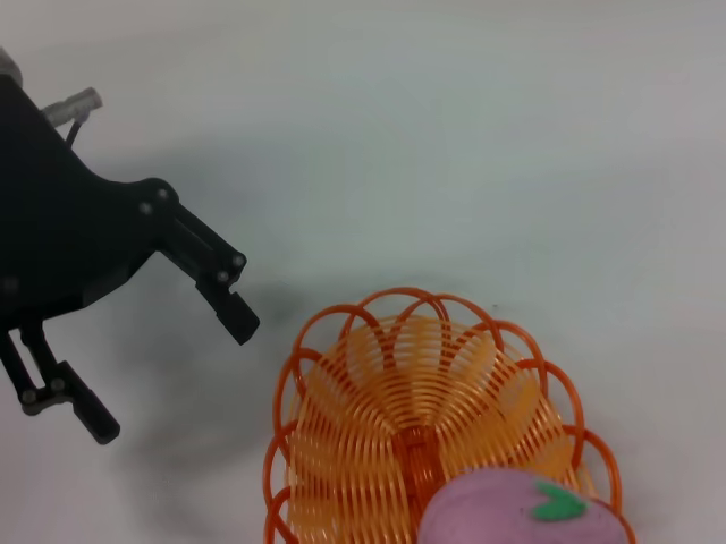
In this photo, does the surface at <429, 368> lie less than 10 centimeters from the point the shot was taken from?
no
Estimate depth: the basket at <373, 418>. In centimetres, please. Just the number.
29.4
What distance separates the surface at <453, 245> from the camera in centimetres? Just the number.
37.0
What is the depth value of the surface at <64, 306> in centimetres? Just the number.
25.9
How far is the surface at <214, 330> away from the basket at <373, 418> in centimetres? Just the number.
10.0
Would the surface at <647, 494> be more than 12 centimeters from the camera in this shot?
yes
